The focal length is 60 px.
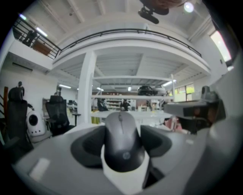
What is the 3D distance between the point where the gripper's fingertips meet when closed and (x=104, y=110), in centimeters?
160.2

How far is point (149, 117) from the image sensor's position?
106.3 cm

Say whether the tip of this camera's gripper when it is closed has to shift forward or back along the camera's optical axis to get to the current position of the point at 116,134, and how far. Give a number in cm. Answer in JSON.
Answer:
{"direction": "back", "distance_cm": 3.4}

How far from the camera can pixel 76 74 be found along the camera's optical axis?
2.788 meters

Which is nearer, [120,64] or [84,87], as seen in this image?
[84,87]

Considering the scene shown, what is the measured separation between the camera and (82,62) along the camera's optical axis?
1826mm

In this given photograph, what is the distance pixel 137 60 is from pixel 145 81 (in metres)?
1.125

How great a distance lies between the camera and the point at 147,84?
61.72 inches

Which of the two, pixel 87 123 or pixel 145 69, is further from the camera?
pixel 145 69

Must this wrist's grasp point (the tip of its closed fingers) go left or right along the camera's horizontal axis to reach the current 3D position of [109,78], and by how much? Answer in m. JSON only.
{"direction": "left", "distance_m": 0.287}

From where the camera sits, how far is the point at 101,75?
2.790 meters

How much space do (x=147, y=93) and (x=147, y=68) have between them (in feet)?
6.435

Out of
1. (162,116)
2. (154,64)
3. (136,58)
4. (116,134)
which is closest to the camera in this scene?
(116,134)

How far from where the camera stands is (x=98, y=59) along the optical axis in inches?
72.55

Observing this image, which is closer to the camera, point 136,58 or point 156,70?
point 136,58

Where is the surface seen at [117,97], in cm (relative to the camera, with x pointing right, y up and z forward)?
(-9.0, 0.2, 112.2)

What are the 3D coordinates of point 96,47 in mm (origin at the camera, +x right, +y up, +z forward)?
(-687, 1311, 1141)

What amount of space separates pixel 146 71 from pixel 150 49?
5.557ft

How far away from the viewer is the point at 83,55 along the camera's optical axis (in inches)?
48.92

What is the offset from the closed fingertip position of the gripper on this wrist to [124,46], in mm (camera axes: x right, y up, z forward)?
(45, 1268, 972)

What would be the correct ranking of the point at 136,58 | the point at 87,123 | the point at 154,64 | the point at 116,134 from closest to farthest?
the point at 116,134, the point at 87,123, the point at 136,58, the point at 154,64

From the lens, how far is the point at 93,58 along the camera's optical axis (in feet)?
4.118

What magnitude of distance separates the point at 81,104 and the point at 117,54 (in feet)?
6.044

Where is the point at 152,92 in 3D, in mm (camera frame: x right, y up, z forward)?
(619, 120, 1101)

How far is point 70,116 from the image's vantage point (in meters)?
3.350

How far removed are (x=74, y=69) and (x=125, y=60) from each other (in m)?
2.466

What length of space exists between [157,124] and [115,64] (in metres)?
2.643
